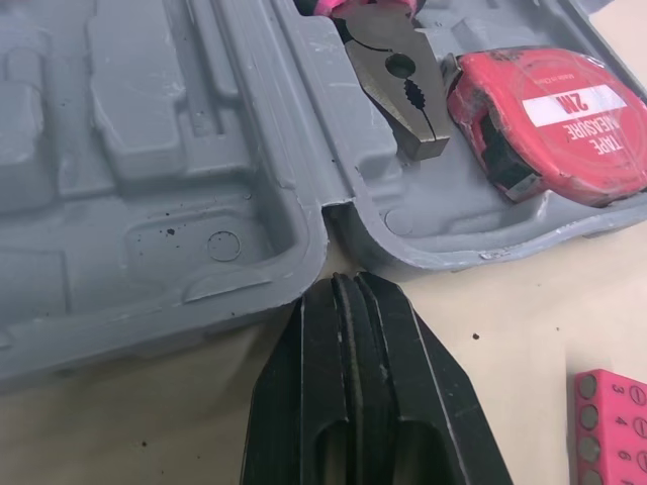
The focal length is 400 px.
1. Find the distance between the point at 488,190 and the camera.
around 11.9 centimetres
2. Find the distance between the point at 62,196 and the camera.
around 8.8 centimetres
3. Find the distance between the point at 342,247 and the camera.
around 10.5 centimetres
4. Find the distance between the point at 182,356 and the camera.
around 9.1 centimetres
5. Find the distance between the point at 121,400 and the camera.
around 8.7 centimetres
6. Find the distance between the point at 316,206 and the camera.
around 8.5 centimetres
